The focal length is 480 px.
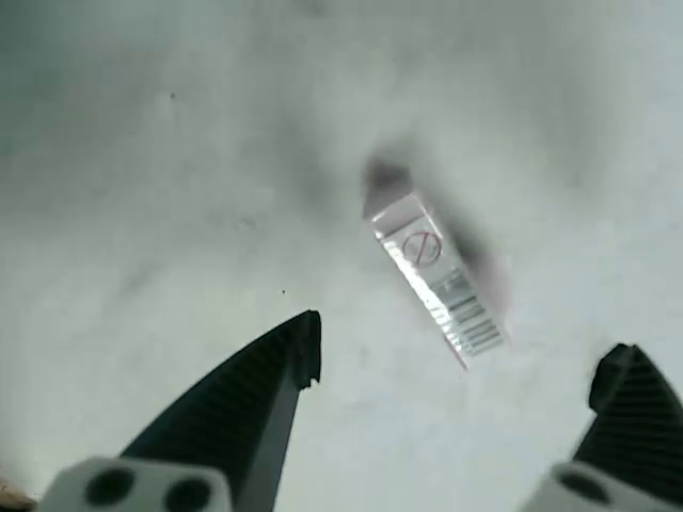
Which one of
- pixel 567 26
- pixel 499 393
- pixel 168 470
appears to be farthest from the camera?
pixel 499 393

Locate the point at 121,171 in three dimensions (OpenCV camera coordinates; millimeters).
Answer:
(-73, -27, 152)

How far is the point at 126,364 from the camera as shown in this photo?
0.622 ft

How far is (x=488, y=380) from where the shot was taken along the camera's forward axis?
181 millimetres

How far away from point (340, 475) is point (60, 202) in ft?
0.504

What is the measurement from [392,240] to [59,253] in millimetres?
116

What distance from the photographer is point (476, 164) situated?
144 millimetres

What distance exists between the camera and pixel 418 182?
14.7cm

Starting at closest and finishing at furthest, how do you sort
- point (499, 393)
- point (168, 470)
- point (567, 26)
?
point (168, 470), point (567, 26), point (499, 393)

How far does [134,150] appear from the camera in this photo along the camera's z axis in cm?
14.8

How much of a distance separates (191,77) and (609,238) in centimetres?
13.5

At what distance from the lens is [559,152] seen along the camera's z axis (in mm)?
141

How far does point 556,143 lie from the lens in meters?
0.140

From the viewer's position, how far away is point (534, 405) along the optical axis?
0.606 feet

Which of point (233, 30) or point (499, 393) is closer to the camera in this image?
point (233, 30)

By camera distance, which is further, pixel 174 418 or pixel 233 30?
pixel 233 30

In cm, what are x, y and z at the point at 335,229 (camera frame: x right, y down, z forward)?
(-0.6, -0.9, 15.6)

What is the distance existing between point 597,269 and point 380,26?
0.102 meters

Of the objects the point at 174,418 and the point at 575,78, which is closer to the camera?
the point at 174,418

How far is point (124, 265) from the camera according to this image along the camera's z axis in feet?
0.551

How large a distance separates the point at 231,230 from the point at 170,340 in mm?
55

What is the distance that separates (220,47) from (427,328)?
4.36 inches

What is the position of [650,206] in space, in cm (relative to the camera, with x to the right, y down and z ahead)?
(9.0, -1.5, 14.7)
